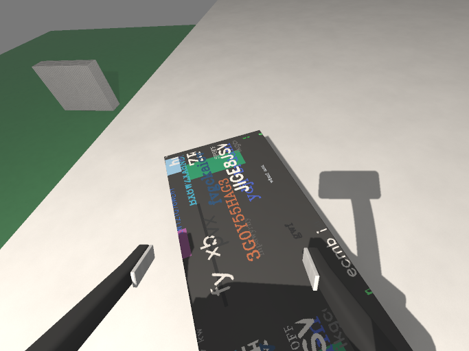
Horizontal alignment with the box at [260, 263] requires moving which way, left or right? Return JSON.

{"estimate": "right"}

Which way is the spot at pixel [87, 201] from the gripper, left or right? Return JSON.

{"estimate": "left"}

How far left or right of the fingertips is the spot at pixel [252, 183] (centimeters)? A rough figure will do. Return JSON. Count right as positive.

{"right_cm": 2}

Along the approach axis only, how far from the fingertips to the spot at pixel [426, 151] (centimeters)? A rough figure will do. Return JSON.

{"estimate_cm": 16}

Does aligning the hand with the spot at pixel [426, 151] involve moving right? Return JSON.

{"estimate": true}

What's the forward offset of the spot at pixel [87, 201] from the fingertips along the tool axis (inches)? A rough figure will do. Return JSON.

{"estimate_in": 5}

